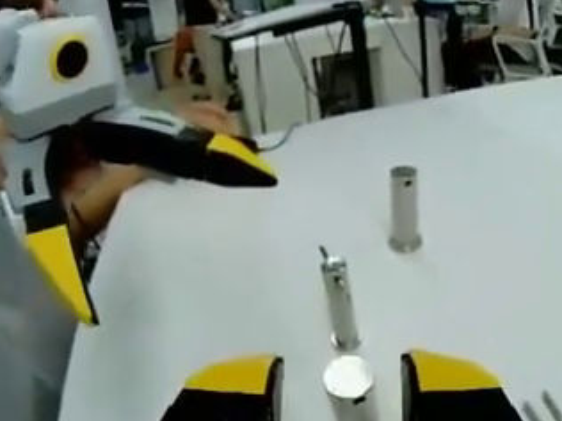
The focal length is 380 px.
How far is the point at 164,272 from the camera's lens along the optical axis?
0.317m

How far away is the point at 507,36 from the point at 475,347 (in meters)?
2.190

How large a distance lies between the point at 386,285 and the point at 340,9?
496 mm

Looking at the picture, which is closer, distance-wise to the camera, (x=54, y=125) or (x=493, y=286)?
(x=54, y=125)

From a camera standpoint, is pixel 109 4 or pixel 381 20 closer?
pixel 381 20

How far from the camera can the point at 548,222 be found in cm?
25.9

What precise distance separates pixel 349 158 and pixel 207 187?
0.173 m

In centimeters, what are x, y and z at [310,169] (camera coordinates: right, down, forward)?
(3.4, -4.7, 43.1)

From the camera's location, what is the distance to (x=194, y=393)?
0.086 meters

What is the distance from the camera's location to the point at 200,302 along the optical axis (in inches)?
10.87

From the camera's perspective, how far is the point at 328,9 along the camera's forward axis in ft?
1.866

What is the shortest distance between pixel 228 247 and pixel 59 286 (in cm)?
18.3

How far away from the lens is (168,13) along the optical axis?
4844 mm

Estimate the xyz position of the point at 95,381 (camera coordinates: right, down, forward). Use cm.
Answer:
(-13.3, 12.0, 22.2)

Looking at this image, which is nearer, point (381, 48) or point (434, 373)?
point (434, 373)

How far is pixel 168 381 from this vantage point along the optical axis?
0.217 meters

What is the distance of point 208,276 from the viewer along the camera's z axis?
30.3 centimetres
